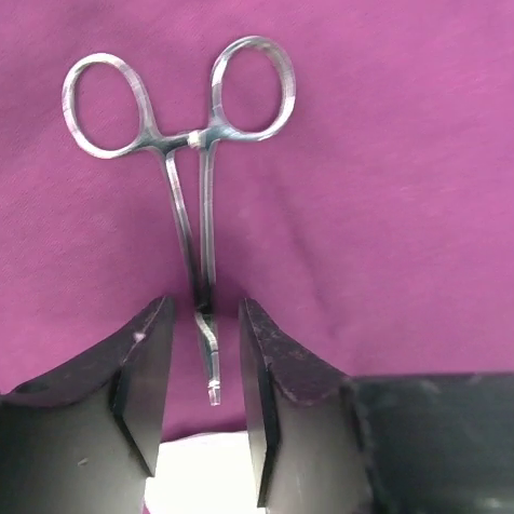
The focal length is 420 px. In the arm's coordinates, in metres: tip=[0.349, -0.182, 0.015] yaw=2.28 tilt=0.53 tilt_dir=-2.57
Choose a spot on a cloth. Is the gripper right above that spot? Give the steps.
Cloth: pixel (389, 227)
Where the gripper would land: (204, 306)
Error right in the image ≈ 0.063 m
Error up in the image ≈ 0.028 m
Image right, in the arm's axes = (cos(yaw), sin(yaw)) = (cos(2.28), sin(2.28)) = (-0.651, 0.759)
Image up, in the arm's axes = (-sin(yaw), cos(yaw)) = (-0.759, -0.651)
Move = error right * image right + error up * image up = 0.063 * (-0.651, 0.759) + 0.028 * (-0.759, -0.651) = (-0.062, 0.030) m
Goal = tip + move = (0.349, -0.182) + (-0.062, 0.030) = (0.287, -0.152) m
Distance to move = sqrt((-0.062)^2 + 0.030^2) = 0.069 m
Lined up (within 0.02 m)? 0.069 >= 0.02, so no
